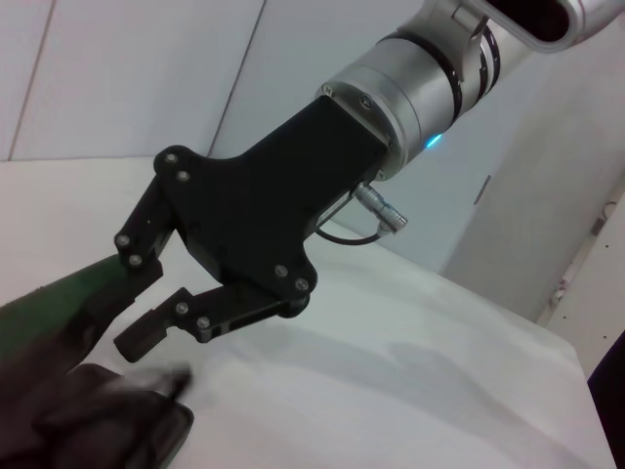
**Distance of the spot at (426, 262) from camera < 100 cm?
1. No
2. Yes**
2

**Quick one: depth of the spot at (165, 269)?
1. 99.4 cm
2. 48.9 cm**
2

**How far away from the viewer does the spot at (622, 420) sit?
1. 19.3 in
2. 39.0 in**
2

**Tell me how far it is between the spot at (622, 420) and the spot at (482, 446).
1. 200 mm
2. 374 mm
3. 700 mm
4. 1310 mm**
3

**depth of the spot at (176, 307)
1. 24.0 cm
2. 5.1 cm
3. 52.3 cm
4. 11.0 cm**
1

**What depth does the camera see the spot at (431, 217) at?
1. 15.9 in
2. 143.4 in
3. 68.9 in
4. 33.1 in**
4

